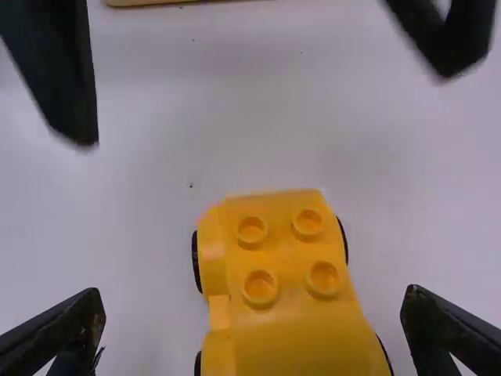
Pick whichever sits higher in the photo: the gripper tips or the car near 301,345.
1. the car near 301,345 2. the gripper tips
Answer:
2
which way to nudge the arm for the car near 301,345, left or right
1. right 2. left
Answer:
1
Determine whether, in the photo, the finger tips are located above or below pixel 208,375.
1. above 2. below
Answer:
1
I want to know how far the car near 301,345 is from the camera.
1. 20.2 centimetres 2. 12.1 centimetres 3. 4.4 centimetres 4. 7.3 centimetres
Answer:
4
